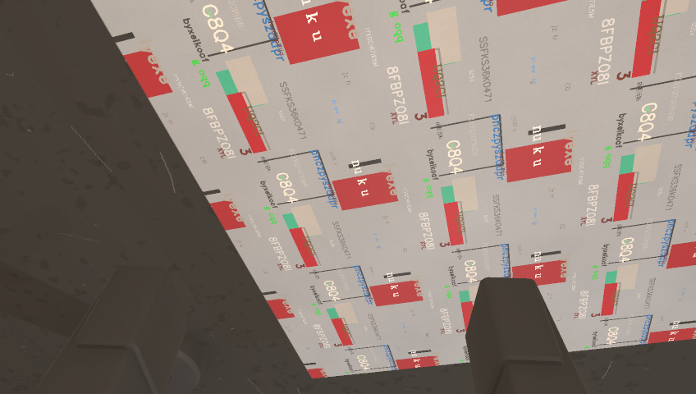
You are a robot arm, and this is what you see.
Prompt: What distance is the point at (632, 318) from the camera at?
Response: 24.6 cm.

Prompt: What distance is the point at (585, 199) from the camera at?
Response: 19.6 cm.

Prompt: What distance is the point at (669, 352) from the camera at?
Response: 36.3 cm.

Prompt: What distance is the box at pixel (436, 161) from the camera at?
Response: 18.6 cm.

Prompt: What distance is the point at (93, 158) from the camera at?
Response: 26.1 cm.

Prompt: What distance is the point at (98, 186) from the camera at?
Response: 27.4 cm.

